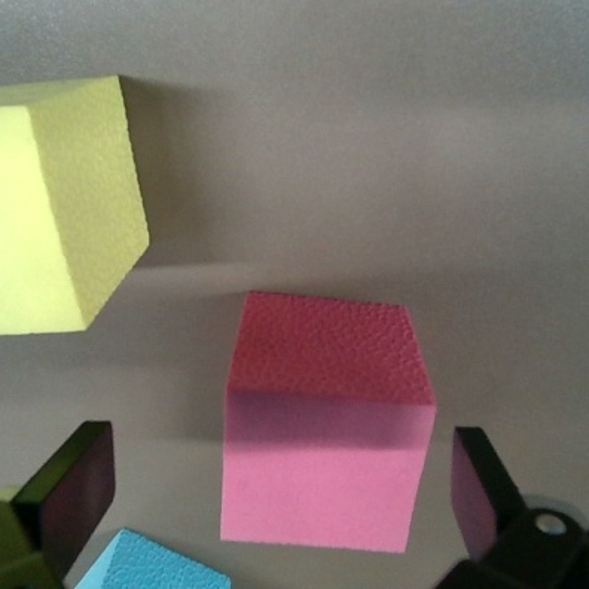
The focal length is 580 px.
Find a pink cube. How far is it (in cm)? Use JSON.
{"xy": [330, 396], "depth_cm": 16.3}
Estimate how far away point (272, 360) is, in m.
0.176
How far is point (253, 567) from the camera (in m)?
0.271
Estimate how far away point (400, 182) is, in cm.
19.8
